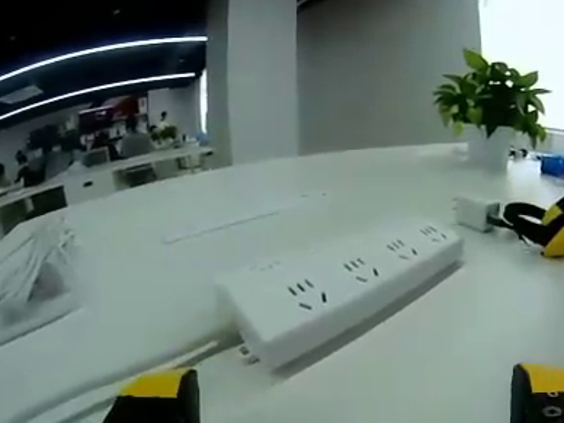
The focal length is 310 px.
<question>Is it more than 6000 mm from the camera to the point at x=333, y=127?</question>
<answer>no</answer>
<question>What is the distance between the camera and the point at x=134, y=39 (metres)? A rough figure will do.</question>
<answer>3.70 m</answer>
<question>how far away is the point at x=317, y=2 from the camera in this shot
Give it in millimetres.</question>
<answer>3100 mm</answer>
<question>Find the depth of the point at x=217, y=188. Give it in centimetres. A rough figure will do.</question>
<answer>66 cm</answer>
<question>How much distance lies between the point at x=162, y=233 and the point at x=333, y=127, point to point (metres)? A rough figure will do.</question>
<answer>3.17 m</answer>
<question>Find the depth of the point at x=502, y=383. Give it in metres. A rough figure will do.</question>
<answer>0.11 m</answer>
